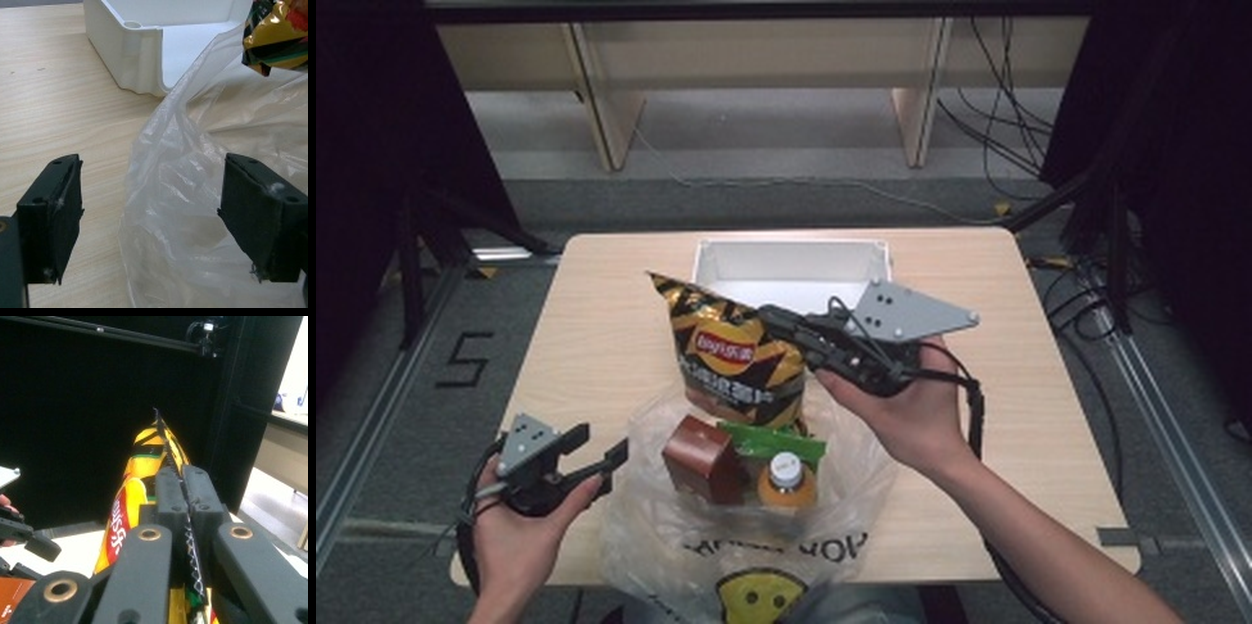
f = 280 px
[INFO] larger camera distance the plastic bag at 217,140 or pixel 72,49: pixel 72,49
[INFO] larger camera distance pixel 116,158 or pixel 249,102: pixel 249,102
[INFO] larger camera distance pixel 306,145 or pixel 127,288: pixel 306,145
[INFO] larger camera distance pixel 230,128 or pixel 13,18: pixel 13,18
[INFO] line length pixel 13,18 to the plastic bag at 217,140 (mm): 366
